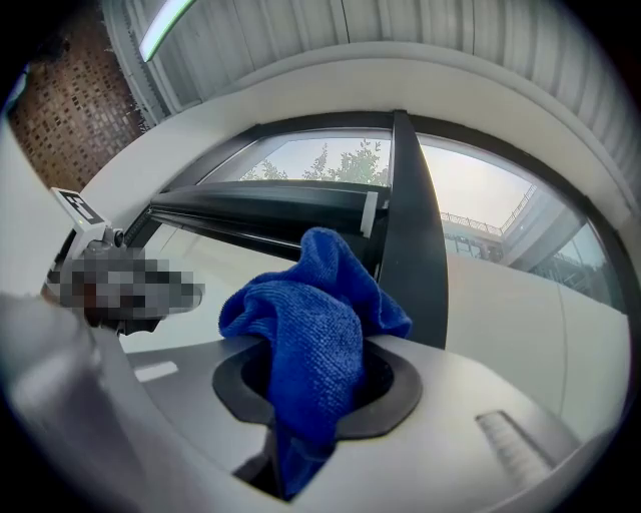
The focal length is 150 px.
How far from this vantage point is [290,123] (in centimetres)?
78.3

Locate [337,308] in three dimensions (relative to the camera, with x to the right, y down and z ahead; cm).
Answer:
(0.8, 3.0, 7.9)

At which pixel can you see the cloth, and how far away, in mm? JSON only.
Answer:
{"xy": [309, 332], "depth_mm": 68}

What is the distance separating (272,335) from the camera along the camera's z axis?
2.93 inches

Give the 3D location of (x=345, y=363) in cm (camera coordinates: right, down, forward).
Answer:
(1.2, 5.5, 6.6)

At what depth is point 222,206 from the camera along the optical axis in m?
0.21

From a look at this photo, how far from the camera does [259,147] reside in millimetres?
894

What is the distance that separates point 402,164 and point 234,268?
1.170 feet

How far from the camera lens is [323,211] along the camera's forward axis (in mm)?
159

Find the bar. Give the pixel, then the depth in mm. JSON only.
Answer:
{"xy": [410, 239], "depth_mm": 131}

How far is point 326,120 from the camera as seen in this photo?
70.8cm

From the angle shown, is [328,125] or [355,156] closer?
[355,156]

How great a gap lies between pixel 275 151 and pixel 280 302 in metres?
1.01

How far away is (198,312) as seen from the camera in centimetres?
22.8

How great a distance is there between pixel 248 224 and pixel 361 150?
0.63 m

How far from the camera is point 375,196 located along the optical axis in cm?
14.9

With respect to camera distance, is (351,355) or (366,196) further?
(366,196)

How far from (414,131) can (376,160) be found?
7.73 inches

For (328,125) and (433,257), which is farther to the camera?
(328,125)
